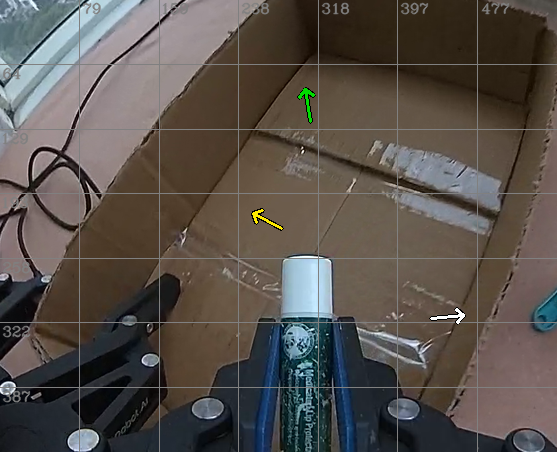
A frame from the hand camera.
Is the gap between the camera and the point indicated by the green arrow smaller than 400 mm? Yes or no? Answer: Yes.
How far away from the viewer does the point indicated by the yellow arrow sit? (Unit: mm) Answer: About 226 mm.
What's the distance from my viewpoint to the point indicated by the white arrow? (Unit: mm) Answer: About 160 mm.
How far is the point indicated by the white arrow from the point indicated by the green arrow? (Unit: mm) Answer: About 170 mm.
